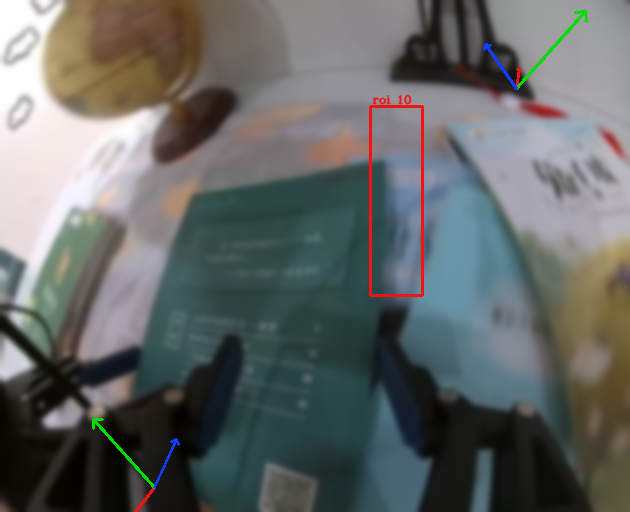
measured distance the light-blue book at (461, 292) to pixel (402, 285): 1.2 inches
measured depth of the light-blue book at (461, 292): 4.6 inches
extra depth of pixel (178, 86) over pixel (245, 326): 4.2 inches
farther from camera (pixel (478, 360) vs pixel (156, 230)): pixel (156, 230)
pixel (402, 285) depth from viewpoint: 5.2 inches
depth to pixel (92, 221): 9.8 inches
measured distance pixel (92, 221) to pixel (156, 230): 4.4 inches
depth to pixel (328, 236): 6.2 inches
